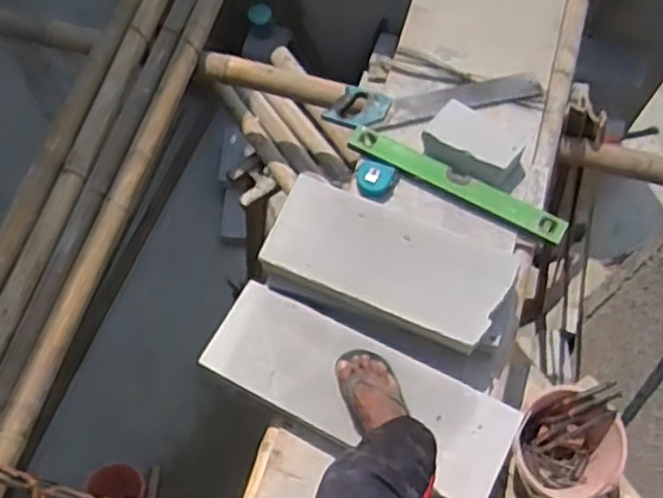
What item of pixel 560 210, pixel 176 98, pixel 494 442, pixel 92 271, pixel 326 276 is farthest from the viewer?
pixel 560 210

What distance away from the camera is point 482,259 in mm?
1279

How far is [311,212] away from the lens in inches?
53.67

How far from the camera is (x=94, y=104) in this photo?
65.66 inches

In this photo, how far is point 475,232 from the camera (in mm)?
1489

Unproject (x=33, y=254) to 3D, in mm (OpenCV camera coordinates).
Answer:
(-662, 12, 1532)

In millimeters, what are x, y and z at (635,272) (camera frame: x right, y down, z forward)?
(1041, 80, 2362)

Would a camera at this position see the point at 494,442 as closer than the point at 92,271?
Yes

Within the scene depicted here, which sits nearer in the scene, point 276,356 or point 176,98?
point 276,356

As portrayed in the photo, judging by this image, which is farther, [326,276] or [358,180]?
[358,180]

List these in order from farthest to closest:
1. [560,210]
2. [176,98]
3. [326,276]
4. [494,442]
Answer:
[560,210]
[176,98]
[326,276]
[494,442]

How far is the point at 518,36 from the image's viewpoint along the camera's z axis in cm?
162.9

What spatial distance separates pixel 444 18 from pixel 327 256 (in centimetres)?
70.8

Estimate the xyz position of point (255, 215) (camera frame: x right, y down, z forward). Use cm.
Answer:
(-21.8, -9.7, 197.1)

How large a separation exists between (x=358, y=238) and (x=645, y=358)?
3.992ft

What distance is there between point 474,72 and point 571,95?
23.0 cm

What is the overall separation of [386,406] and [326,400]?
0.140 m

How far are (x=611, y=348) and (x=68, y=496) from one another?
6.714ft

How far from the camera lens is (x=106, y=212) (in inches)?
60.87

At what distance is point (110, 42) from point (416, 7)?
30.01 inches

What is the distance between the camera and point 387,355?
133.1 centimetres

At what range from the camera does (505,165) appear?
1431 millimetres

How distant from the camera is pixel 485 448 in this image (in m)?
1.219
